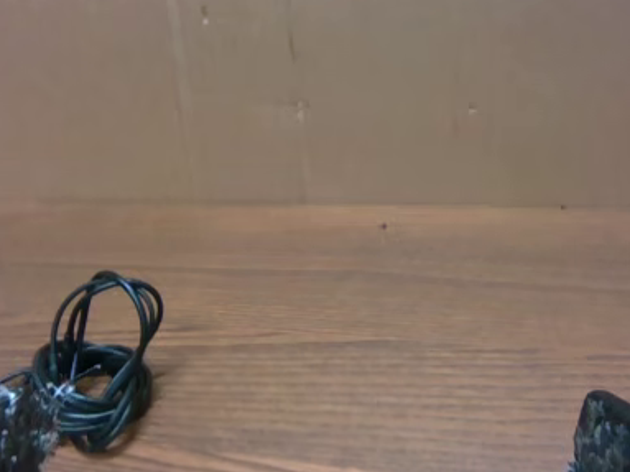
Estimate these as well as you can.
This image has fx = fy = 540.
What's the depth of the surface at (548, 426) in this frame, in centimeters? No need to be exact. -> It's roughly 32 centimeters from the lens.
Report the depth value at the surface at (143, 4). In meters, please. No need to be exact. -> 0.60 meters, roughly.
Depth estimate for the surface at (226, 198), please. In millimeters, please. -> Maybe 680 millimeters.
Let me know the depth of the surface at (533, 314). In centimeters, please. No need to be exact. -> That's 42 centimeters.
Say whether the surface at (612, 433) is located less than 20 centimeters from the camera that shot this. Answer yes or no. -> Yes.
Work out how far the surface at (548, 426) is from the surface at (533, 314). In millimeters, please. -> 116 millimeters
